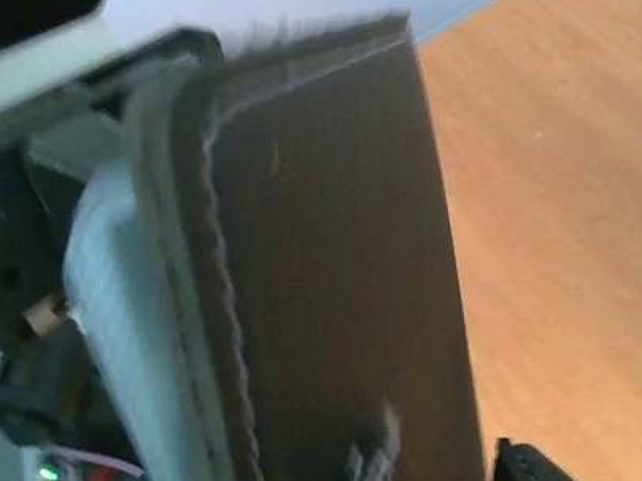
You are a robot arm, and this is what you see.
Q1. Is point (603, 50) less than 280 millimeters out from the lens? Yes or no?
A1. no

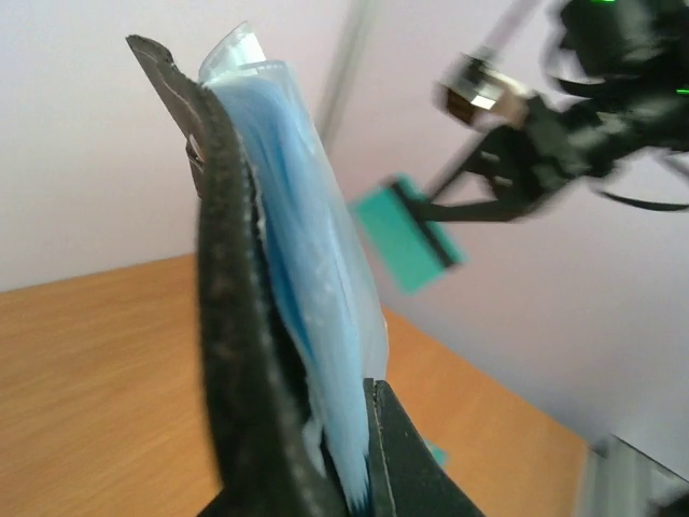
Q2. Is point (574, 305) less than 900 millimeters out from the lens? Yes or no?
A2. yes

